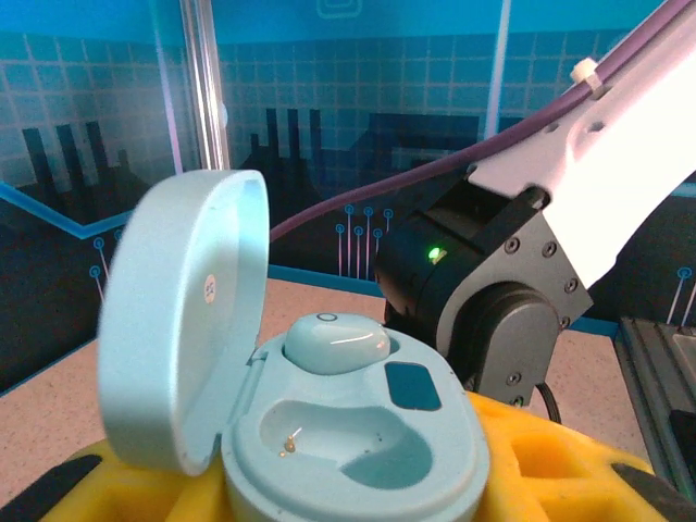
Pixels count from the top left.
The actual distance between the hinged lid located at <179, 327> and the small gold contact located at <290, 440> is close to 1.1 inches.
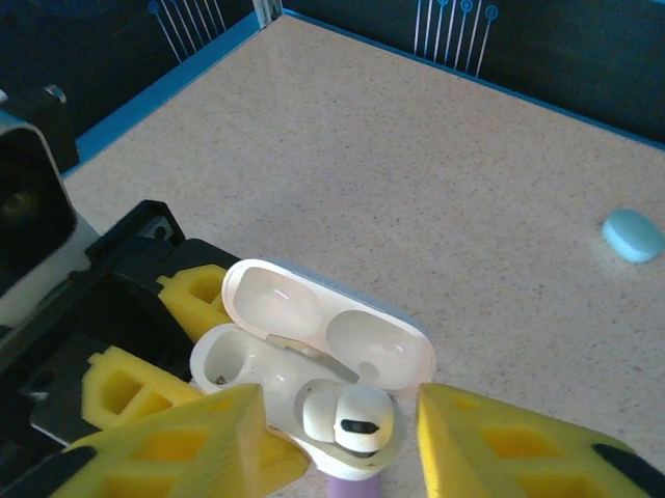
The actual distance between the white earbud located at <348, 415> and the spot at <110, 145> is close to 25.6 inches.
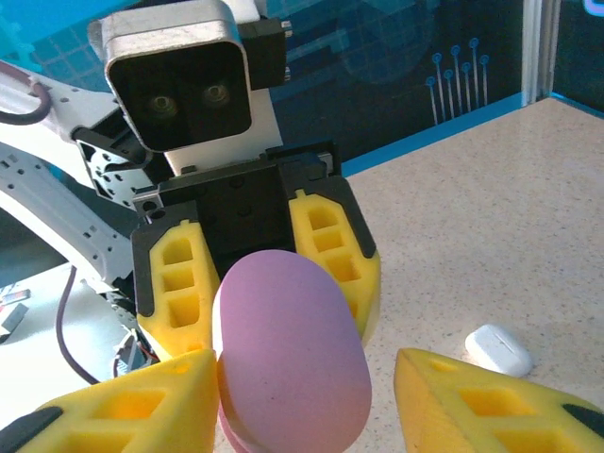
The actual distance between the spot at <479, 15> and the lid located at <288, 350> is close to 31.3 inches.
